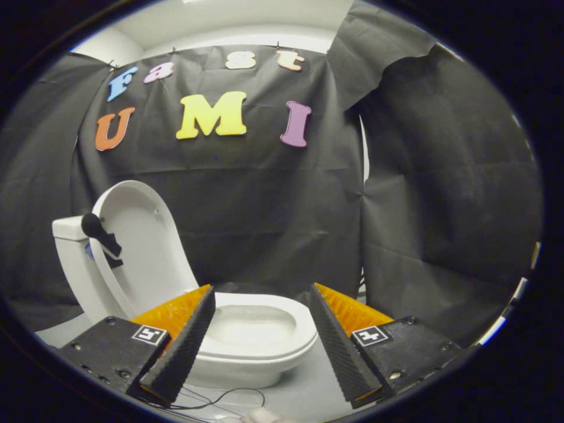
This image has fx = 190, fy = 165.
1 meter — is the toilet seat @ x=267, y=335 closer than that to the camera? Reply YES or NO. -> YES
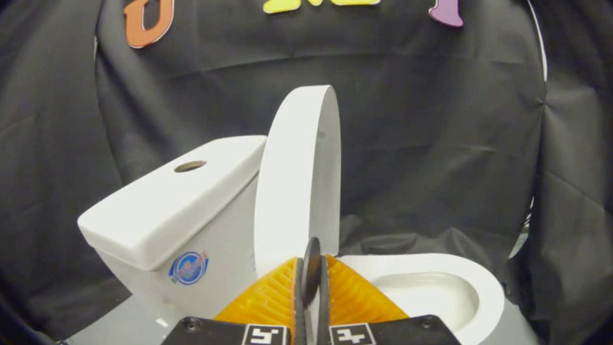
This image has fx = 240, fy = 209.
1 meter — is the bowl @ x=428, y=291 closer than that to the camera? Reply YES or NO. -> YES
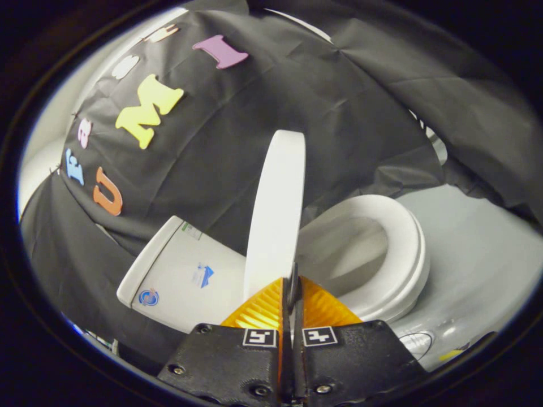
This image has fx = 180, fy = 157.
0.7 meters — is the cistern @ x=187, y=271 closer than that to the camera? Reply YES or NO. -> YES
